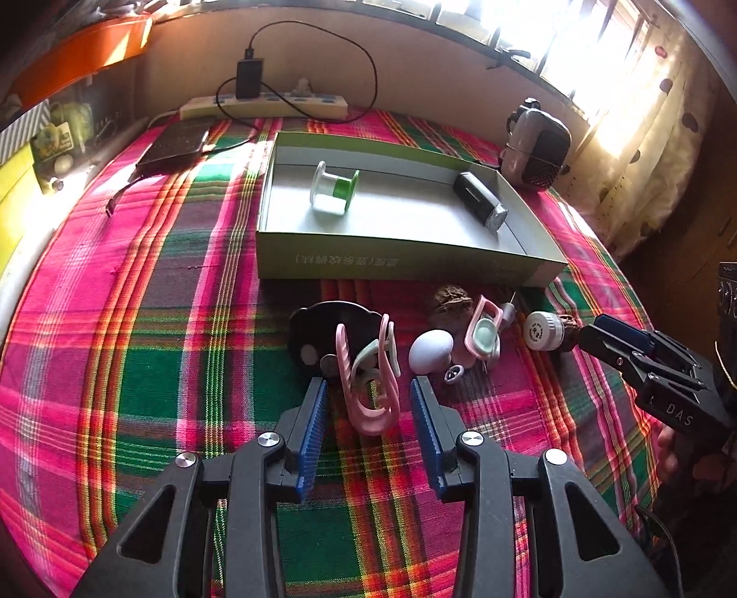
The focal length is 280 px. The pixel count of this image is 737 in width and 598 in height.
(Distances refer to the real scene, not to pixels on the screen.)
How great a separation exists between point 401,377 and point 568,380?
139 mm

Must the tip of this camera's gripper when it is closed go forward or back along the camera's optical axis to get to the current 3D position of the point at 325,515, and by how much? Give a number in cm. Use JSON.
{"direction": "back", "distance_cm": 3.3}

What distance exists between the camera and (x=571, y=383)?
0.562 feet

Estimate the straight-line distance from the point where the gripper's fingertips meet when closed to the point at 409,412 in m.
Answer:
0.026

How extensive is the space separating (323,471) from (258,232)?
117mm

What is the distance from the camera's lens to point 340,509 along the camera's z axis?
10.1 cm

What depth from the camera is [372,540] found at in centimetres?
9.5

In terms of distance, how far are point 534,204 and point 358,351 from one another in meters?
0.389

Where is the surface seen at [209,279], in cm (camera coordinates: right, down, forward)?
(-9.5, -2.0, 15.1)

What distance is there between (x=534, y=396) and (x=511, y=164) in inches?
13.37

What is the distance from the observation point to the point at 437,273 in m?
0.182

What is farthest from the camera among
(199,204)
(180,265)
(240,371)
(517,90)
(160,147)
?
(517,90)

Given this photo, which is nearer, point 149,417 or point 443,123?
point 149,417

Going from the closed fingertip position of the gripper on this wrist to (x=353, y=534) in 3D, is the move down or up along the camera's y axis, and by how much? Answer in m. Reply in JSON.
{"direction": "down", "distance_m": 0.061}

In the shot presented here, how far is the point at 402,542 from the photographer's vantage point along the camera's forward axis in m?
0.096

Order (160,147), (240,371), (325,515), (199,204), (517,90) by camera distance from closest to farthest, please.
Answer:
(325,515), (240,371), (199,204), (160,147), (517,90)

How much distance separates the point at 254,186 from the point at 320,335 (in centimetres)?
16.4

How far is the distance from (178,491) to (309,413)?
51 mm

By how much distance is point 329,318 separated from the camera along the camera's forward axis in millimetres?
122

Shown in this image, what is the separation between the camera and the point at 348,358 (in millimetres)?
113

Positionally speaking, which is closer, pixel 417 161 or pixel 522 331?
pixel 522 331

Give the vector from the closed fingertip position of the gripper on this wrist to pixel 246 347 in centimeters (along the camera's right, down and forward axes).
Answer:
(-6.2, -1.7, 0.3)

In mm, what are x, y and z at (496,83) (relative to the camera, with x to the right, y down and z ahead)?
(271, -484, 408)

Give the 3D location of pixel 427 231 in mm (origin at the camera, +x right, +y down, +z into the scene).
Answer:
(48, -67, 223)

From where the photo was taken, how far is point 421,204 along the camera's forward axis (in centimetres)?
24.4

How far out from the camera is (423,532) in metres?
0.100

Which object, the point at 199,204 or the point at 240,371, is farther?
the point at 199,204
